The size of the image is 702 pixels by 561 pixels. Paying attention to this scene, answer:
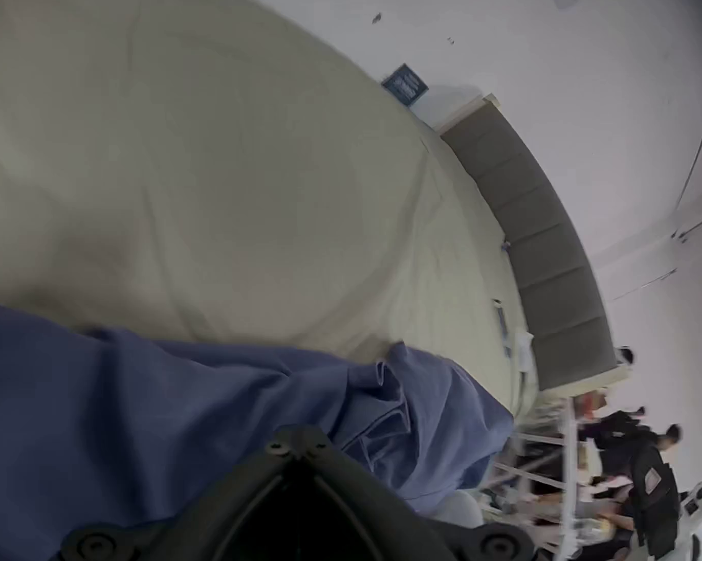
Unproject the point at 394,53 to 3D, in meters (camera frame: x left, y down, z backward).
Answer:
(-0.202, -0.853, -0.888)

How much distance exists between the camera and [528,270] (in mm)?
857

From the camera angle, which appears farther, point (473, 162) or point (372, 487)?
point (473, 162)

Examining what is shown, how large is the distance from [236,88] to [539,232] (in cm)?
97.2

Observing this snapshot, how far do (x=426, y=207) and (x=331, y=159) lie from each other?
23.8cm

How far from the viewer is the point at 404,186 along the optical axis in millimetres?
424

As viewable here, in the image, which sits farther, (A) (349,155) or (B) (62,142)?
(A) (349,155)

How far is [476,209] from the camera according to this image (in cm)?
87.2

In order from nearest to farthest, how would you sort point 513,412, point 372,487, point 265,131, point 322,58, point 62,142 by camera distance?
point 372,487 < point 62,142 < point 265,131 < point 322,58 < point 513,412

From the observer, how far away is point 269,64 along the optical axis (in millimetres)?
273

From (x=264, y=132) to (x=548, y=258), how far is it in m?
0.941

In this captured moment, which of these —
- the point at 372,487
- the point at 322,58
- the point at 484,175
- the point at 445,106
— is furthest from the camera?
the point at 445,106

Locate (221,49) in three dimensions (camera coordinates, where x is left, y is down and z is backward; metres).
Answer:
(0.117, -0.240, -0.215)

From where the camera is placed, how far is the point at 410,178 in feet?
1.527

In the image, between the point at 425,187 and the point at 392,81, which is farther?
the point at 392,81

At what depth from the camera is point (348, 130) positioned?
348mm

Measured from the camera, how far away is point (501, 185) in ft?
3.150

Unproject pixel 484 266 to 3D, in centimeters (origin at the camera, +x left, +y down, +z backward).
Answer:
(-33.9, -3.8, -69.8)

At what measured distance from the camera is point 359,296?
0.232 meters

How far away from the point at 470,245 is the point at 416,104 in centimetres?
85.4

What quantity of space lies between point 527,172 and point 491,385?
31.90 inches

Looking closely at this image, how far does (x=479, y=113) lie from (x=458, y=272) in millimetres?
968

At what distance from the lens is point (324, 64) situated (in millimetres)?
428
